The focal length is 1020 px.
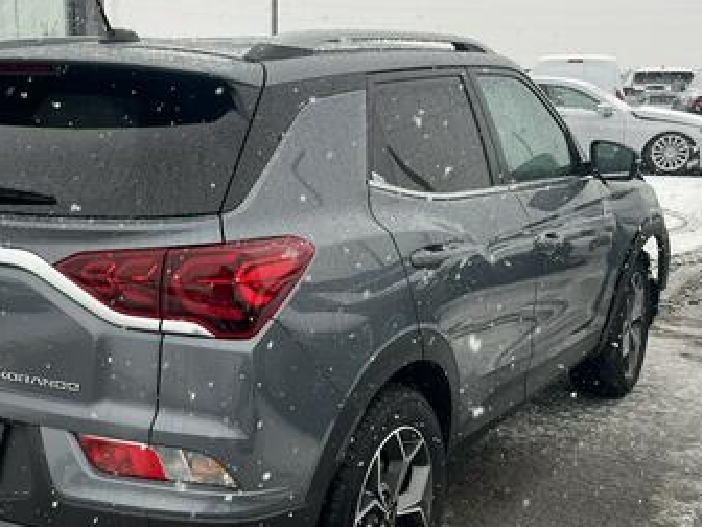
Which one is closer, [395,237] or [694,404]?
[395,237]

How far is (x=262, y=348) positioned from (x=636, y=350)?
12.1 ft

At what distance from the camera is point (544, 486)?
4.28 metres

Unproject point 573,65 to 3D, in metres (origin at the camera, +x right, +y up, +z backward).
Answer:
(4.59, 4.10, -22.38)

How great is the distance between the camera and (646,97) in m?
27.9

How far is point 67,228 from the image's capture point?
7.52 feet

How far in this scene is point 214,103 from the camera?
250cm

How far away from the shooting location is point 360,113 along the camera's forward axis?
9.69 ft

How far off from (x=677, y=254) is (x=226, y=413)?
8.69m

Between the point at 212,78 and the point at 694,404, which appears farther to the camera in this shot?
the point at 694,404

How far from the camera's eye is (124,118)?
2.48 metres

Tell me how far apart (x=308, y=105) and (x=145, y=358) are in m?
0.85

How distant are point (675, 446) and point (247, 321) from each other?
124 inches

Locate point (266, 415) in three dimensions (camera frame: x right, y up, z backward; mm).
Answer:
(-198, -355, -2368)

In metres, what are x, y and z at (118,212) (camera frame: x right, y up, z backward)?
(-0.54, 0.12, -2.32)

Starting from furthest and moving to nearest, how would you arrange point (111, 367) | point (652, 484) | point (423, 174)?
point (652, 484)
point (423, 174)
point (111, 367)

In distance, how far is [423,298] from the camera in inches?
118

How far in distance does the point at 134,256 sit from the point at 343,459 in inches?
32.2

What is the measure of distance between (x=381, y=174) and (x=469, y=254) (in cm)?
50

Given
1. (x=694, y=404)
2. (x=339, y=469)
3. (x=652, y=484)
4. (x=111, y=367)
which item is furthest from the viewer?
(x=694, y=404)

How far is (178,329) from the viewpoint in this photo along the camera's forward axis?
2.26m

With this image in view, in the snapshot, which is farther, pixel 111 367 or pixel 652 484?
pixel 652 484

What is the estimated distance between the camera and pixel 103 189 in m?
2.36
